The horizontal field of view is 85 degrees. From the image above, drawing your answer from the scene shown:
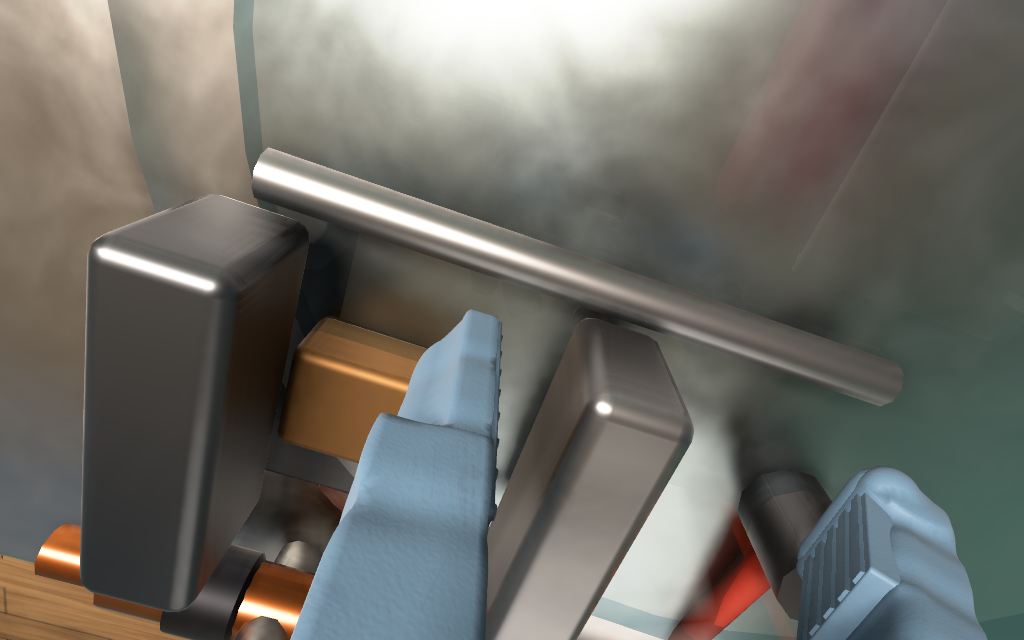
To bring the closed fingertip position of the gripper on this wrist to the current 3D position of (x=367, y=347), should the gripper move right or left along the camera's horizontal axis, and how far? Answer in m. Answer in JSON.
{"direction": "left", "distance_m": 0.044}

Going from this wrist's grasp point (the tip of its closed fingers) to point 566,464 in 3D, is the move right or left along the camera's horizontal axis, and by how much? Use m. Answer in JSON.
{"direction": "right", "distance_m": 0.021}

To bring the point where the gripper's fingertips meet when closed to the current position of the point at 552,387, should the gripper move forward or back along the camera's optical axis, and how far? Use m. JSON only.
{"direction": "forward", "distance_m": 0.037}

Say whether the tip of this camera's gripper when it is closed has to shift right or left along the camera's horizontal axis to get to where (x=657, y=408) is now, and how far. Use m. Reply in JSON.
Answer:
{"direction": "right", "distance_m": 0.043}

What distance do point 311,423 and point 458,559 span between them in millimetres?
139

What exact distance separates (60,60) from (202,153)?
7.3 cm

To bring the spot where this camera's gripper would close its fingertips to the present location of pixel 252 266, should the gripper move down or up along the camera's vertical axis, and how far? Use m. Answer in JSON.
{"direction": "up", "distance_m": 0.027}

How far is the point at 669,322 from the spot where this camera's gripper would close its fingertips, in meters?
0.06

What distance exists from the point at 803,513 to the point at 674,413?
0.10 metres

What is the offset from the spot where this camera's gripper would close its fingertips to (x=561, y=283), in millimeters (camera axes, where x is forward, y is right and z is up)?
(21, 22, 25)

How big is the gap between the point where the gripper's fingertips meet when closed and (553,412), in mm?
35

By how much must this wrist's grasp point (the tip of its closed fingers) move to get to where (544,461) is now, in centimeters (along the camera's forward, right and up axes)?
(1.6, 1.6, -2.8)

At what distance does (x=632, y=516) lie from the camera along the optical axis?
0.15 meters

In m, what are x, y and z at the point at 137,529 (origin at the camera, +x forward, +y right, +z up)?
(0.159, -0.105, -0.059)

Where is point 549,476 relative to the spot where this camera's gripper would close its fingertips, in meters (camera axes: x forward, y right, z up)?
(0.004, 0.017, -0.029)

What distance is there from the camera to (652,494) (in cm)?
14.9

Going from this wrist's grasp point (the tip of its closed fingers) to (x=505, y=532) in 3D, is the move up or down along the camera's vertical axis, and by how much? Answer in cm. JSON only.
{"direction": "down", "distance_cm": 5.7}

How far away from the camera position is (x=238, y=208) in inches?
6.48

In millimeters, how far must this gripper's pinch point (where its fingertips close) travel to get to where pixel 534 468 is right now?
44

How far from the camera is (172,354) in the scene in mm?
135
